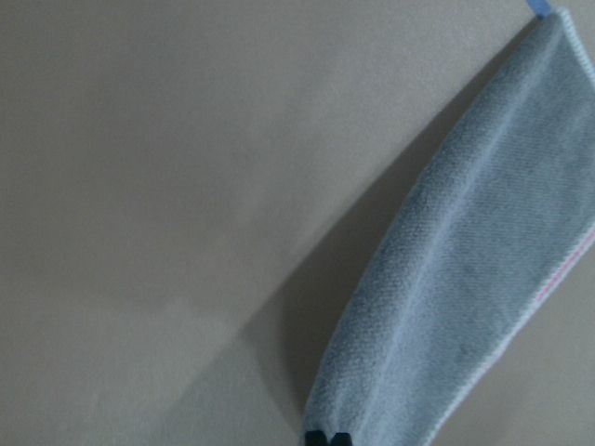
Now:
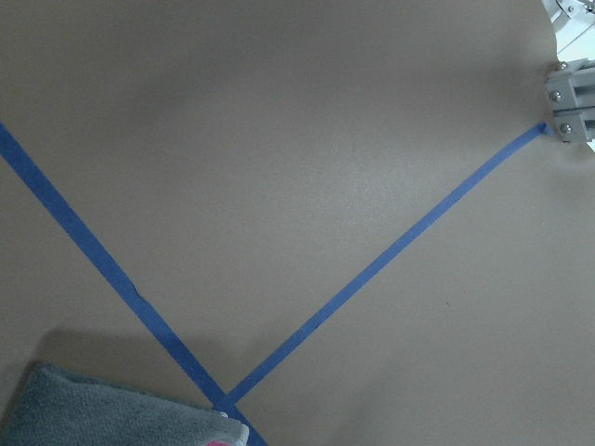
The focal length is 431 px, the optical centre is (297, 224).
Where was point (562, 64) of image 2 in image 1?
out of view
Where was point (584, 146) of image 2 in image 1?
out of view
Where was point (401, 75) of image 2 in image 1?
out of view
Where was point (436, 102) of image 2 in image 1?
out of view
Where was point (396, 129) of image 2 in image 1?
out of view
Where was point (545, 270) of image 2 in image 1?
out of view
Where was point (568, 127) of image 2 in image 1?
out of view
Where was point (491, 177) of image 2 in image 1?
out of view
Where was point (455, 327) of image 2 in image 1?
out of view
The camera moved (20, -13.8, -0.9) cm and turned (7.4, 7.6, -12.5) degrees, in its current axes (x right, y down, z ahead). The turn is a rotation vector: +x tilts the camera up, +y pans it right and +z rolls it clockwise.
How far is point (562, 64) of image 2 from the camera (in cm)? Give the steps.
In image 1: out of view, so can't triangulate
Estimated depth ≈ 38.4 cm
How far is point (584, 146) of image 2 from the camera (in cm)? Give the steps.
In image 1: out of view, so can't triangulate
Estimated depth ≈ 41.9 cm
